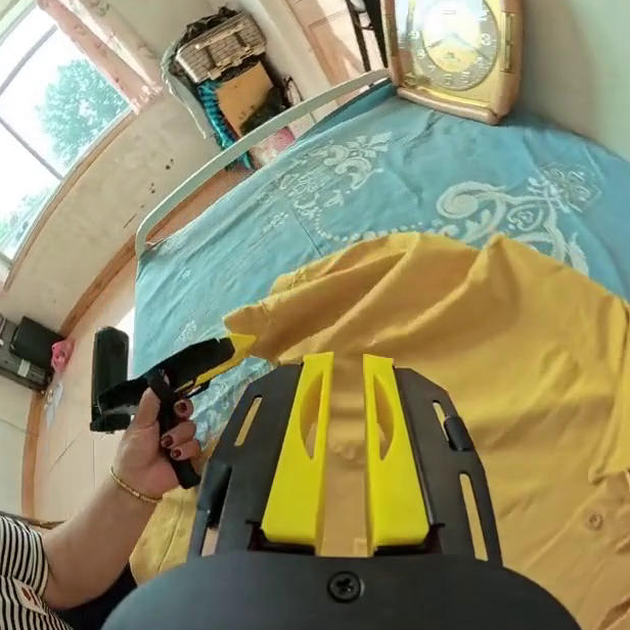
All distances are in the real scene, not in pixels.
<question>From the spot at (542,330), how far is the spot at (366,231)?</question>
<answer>27.7 centimeters</answer>
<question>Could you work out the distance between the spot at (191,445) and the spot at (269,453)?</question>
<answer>24.5 centimeters</answer>
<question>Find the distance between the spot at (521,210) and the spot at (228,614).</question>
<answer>45.6 centimeters</answer>
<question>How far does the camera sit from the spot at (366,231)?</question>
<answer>42.0 centimeters</answer>
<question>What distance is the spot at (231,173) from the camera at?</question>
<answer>240.8 centimeters</answer>
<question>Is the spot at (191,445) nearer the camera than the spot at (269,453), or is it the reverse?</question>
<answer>The spot at (269,453)</answer>
